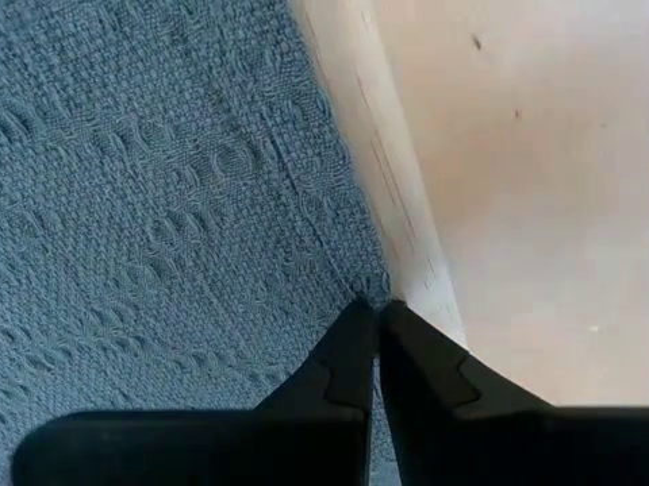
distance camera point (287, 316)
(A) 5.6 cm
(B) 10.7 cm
(B) 10.7 cm

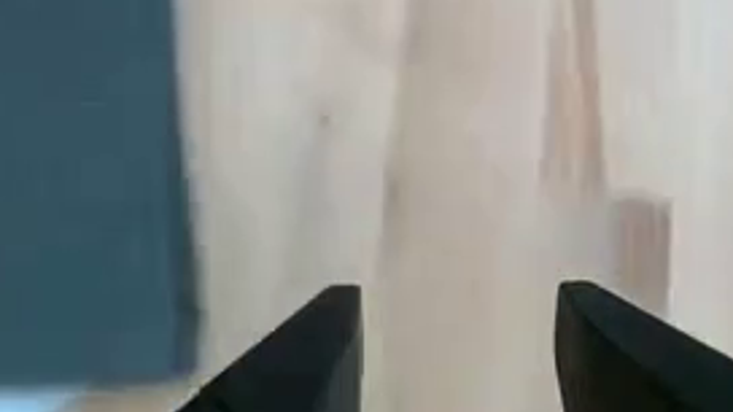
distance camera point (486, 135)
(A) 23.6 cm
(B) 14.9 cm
(A) 23.6 cm

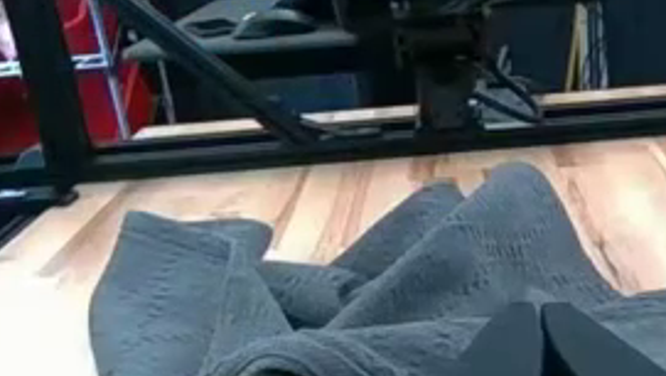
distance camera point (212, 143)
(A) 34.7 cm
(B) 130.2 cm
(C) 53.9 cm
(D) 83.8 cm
(D) 83.8 cm

